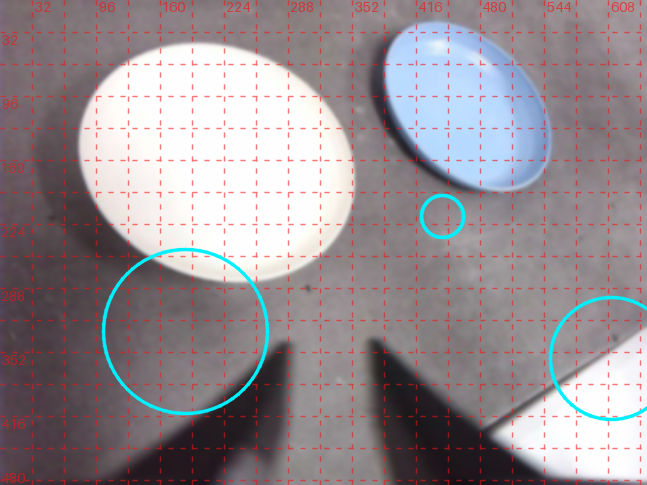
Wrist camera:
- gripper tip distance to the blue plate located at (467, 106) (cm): 44
